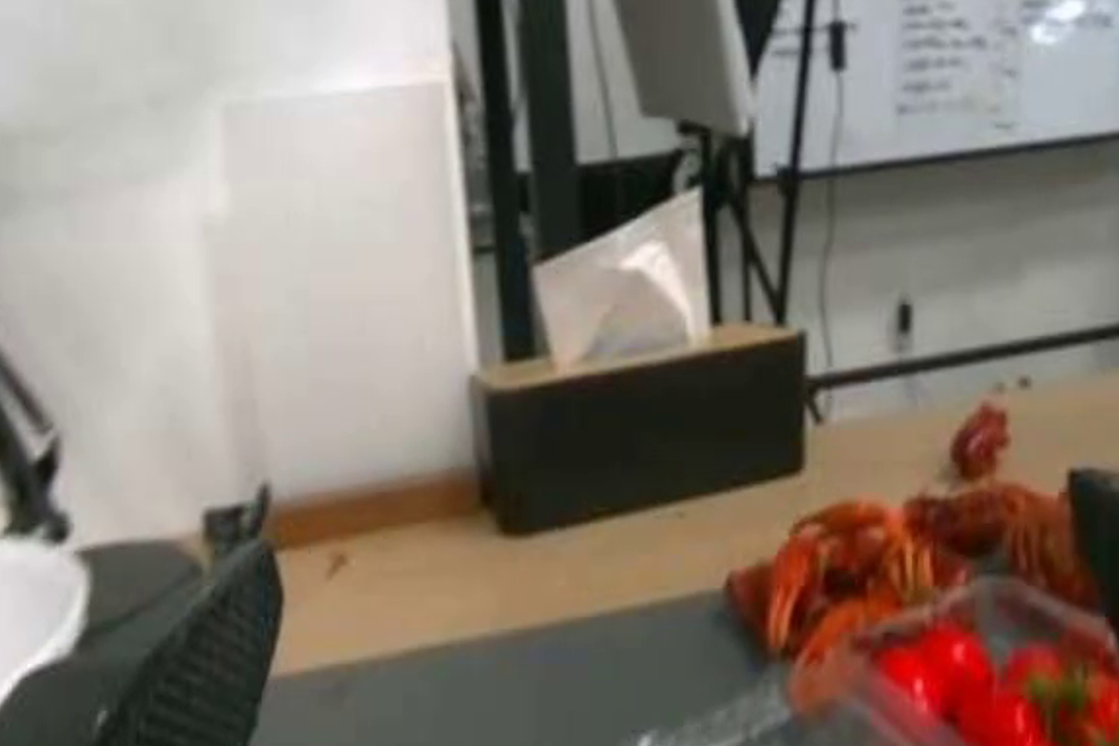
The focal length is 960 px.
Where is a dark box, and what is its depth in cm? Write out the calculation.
Location: (612, 438)
Endpoints: (482, 455), (803, 397)
Size in pixels = √((803 − 482)² + (455 − 397)²) = 326 px
True size ≈ 22.4 cm
Depth = focal length × true size / size in pixels = 960 × 22.4 / 326 = 66.0 cm
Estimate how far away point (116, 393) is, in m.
0.69
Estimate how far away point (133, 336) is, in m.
0.68
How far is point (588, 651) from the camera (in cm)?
47.9
